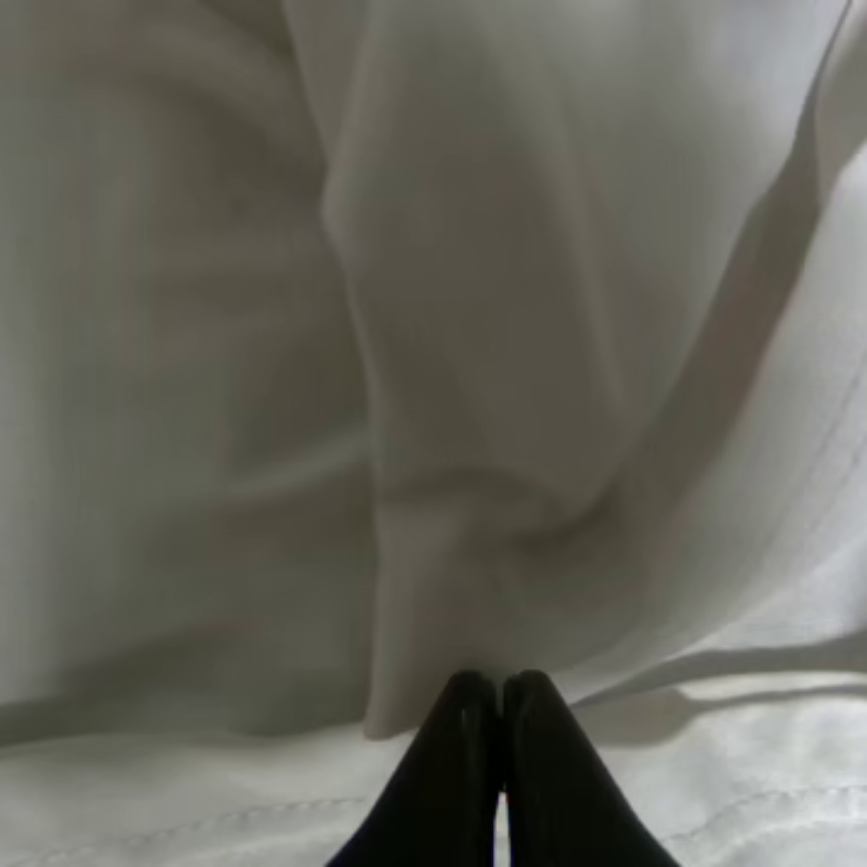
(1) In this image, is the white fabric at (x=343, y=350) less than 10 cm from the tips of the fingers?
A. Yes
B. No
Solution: A
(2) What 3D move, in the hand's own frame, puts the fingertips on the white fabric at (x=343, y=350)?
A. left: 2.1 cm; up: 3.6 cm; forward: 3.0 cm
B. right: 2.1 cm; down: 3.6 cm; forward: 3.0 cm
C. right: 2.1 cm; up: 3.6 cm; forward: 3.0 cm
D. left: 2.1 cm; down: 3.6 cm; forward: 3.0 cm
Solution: A
